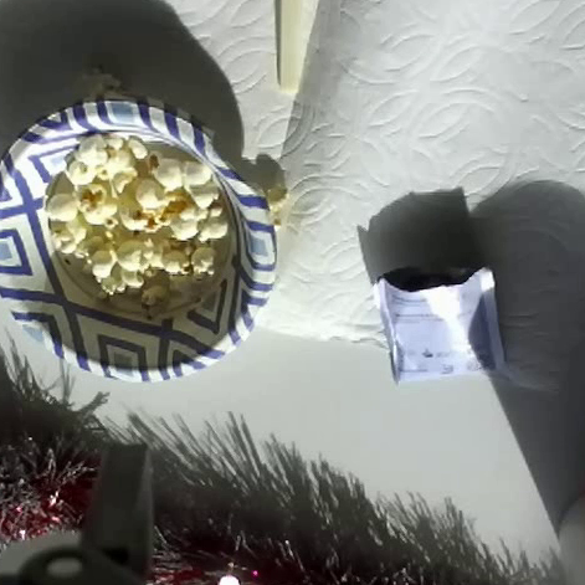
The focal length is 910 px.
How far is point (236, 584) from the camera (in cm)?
56.0
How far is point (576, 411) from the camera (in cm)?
50.8
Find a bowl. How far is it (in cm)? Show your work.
Position in the image: (129, 344)
Edge pixels: (29, 129), (223, 355)
Apparent size = sqrt((223 - 29)**2 + (355 - 129)**2) = 298 px
Physical size ~ 14.8 cm
Distance = focal length * physical size / apparent size = 910 * 14.8 / 298 = 45.2 cm
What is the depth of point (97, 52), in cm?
45.6
